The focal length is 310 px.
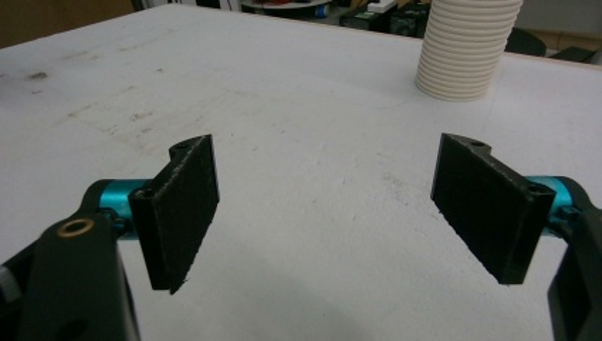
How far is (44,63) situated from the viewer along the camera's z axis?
428 millimetres

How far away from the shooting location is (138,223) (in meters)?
0.072

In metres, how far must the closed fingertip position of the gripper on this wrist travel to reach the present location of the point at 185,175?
0.049

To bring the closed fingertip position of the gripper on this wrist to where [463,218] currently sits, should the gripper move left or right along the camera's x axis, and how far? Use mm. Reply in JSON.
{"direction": "right", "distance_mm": 42}

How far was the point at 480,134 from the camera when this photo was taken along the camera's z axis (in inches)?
10.14

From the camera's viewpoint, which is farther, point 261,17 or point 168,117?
point 261,17

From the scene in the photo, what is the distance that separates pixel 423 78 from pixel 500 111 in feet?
0.251

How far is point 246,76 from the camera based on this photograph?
36.5 centimetres

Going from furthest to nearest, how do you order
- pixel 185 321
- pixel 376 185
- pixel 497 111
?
1. pixel 497 111
2. pixel 376 185
3. pixel 185 321

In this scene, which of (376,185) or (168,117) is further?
(168,117)

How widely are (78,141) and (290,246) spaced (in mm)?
225

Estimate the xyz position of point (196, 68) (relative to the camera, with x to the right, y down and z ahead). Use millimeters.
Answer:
(-132, -127, 387)

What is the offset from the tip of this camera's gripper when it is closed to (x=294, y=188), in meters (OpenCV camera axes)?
(-0.013, 0.006, 0.106)

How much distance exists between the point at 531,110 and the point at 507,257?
0.270 meters

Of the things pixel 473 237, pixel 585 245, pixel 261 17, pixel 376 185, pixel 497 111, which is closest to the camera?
pixel 585 245

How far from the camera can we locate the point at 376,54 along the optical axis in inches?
15.57

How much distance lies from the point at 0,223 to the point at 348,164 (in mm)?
241

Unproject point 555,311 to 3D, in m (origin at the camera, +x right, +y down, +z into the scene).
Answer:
(0.057, 0.032, 0.069)

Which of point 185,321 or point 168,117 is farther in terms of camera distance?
point 168,117

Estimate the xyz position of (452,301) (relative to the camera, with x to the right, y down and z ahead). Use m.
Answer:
(0.076, 0.066, 0.153)

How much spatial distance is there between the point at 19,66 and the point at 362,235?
1.704 ft

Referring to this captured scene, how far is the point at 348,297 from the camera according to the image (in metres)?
0.157

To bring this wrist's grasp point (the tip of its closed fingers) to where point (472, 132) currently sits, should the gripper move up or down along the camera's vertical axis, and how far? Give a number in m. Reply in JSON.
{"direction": "up", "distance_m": 0.038}

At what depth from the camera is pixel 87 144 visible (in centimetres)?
27.0

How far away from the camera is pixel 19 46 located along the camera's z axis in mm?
486

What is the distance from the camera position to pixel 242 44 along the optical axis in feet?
1.475

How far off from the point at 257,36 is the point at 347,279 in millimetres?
419
